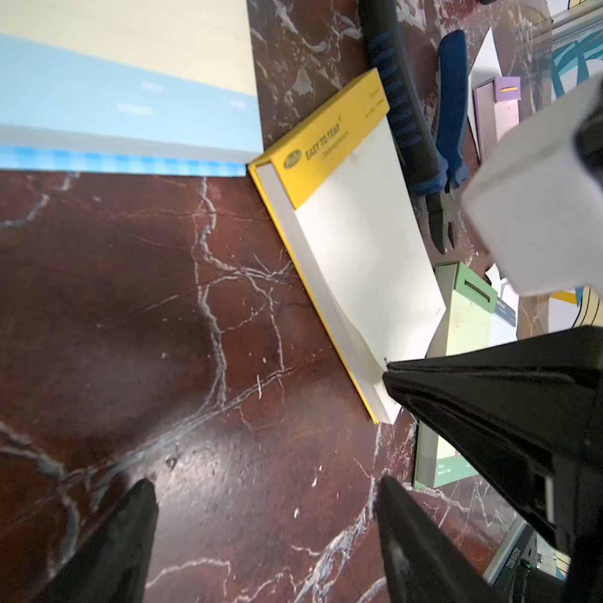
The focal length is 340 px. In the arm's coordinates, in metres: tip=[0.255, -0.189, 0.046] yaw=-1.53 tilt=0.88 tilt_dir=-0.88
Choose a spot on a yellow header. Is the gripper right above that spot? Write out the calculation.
Yellow header: pixel (311, 152)
Where the gripper would land: (200, 455)
Gap right in the image: about 0.040 m
Gap up in the image: about 0.107 m
Image right, in the arm's axes = (cos(yaw), sin(yaw)) = (cos(-1.53), sin(-1.53)) = (0.041, -0.999)
Image up, in the arm's axes = (-sin(yaw), cos(yaw)) = (0.999, 0.041)
Move = gap right * image right + gap up * image up = 0.040 * (0.041, -0.999) + 0.107 * (0.999, 0.041) = (0.109, -0.036) m
Goal = tip + move = (0.255, -0.189) + (0.109, -0.036) = (0.364, -0.225) m
Distance to move = sqrt(0.109^2 + (-0.036)^2) = 0.115 m
Lined up (within 0.02 m)? 0.115 >= 0.02, so no
